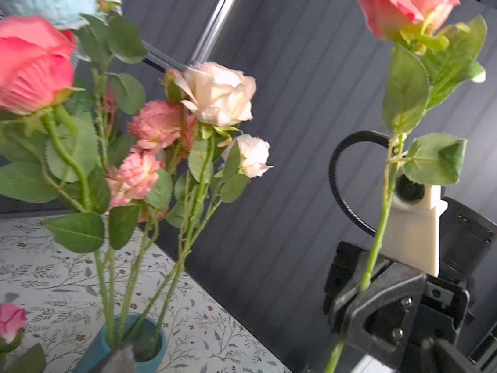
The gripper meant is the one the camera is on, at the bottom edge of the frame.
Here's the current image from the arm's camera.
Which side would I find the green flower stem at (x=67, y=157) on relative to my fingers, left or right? Left
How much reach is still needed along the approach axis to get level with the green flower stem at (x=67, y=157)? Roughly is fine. 16cm
